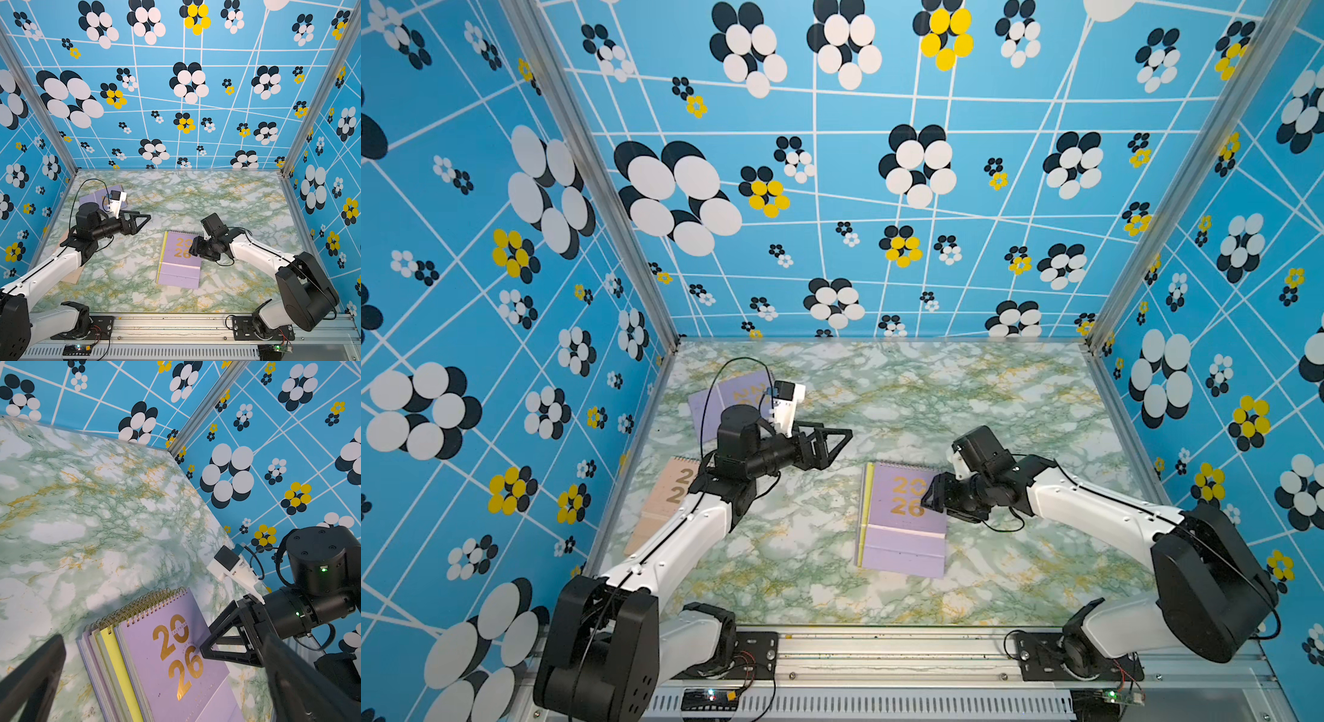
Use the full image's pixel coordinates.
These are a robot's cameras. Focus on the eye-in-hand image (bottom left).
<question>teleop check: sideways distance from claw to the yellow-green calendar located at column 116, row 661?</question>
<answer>Roughly 5.0 cm to the left for the yellow-green calendar located at column 116, row 661.</answer>
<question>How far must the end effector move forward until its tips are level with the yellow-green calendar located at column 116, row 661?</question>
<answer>Close to 8.0 cm.</answer>
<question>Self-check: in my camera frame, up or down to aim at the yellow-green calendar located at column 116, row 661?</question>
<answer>Down, as the camera sees it.</answer>
